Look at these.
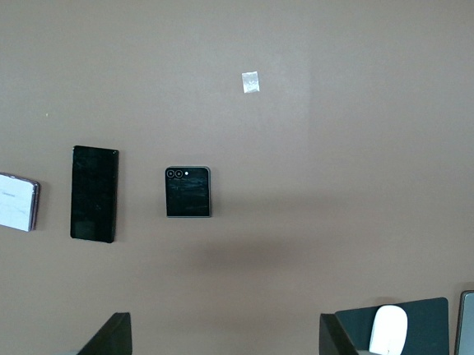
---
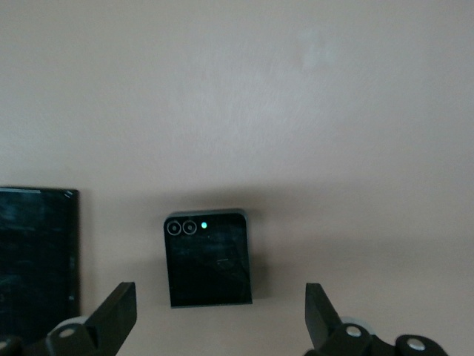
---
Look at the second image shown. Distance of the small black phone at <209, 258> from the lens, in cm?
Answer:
23.8 cm.
